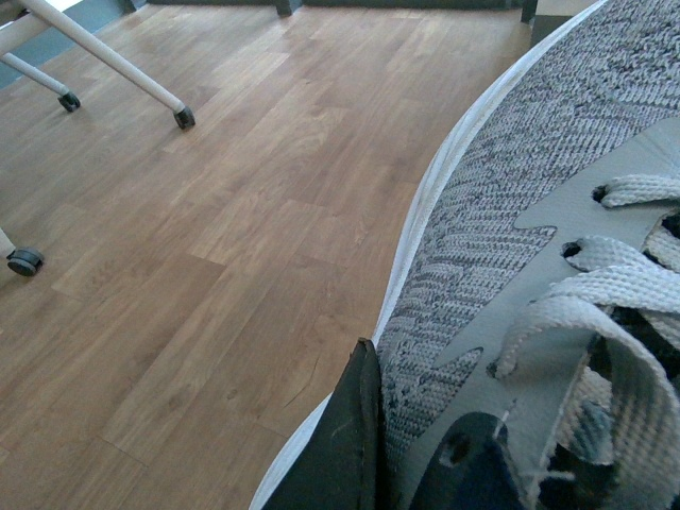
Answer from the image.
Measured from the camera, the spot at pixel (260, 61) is 1348 millimetres away.
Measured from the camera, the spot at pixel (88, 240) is 912 millimetres away.
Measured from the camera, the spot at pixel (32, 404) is 669 millimetres away.
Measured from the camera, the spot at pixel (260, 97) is 1185 millimetres away.
